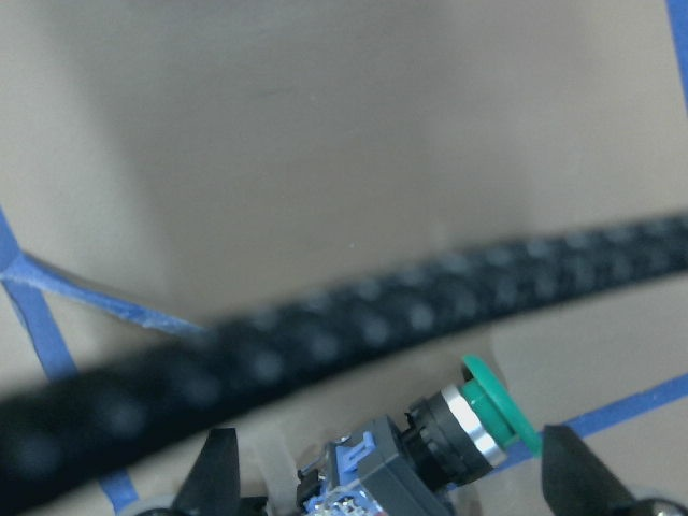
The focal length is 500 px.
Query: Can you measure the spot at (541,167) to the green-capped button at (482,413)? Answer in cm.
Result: approx. 8.9 cm
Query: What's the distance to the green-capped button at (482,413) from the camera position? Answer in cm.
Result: approx. 15.8 cm
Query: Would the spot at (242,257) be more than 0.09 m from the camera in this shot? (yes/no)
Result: yes
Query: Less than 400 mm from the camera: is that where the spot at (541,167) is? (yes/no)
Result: yes
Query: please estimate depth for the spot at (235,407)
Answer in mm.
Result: approx. 177 mm
